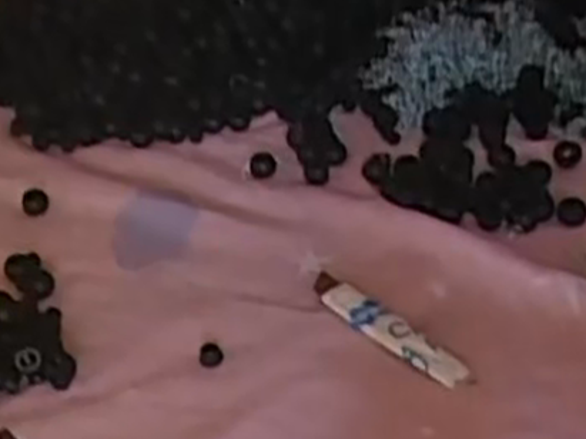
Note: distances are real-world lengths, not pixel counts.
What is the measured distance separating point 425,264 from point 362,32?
0.782 feet

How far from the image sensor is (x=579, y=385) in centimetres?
56.8

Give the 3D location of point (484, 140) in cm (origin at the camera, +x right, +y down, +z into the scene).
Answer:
(12.3, -5.1, 73.8)

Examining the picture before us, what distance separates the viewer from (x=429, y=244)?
64.8cm

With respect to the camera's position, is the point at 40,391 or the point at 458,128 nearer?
the point at 40,391

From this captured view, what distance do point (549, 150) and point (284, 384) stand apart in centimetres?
25.3

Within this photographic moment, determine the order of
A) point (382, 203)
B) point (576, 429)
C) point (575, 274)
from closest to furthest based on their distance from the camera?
point (576, 429)
point (575, 274)
point (382, 203)

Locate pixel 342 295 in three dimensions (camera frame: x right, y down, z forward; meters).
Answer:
(0.027, 0.042, 0.616)

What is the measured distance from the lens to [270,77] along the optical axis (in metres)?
0.795

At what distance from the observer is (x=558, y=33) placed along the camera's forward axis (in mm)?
796

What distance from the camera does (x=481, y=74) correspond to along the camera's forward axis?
769 millimetres

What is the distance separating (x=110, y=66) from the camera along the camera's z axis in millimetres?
797

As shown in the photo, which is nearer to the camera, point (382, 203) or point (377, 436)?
point (377, 436)

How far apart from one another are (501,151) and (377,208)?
0.324 feet

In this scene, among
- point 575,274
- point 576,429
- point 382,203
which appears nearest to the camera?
point 576,429

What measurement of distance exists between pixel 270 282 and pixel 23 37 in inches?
12.56

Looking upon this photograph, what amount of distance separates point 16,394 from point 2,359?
22 mm

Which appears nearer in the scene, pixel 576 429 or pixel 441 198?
pixel 576 429

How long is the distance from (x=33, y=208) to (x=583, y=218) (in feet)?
1.107

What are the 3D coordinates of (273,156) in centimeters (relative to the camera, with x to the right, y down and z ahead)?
(-1.3, -4.2, 74.6)

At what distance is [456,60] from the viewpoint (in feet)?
2.541

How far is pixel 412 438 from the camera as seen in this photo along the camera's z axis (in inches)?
21.42

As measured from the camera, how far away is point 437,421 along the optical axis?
0.552 metres
